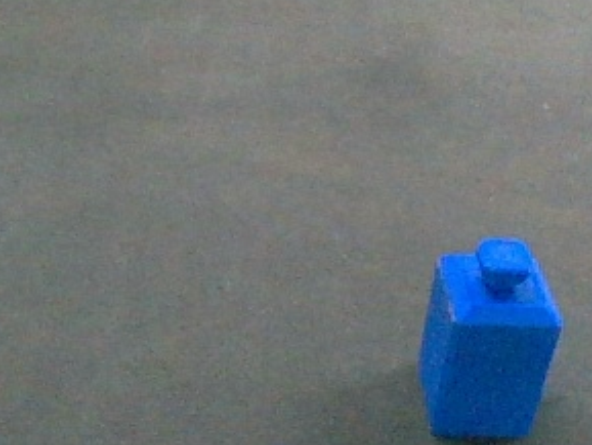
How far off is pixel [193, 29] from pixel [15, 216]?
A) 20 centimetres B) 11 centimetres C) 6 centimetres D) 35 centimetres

D

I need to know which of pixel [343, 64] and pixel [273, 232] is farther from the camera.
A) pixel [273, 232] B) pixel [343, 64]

B

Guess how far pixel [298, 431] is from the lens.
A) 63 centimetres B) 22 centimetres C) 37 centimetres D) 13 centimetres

C

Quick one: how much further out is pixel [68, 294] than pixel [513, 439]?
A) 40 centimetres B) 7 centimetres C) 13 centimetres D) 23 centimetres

B

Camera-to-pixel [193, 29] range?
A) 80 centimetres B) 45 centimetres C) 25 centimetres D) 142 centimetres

A

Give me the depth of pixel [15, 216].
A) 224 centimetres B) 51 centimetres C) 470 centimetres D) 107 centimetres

B

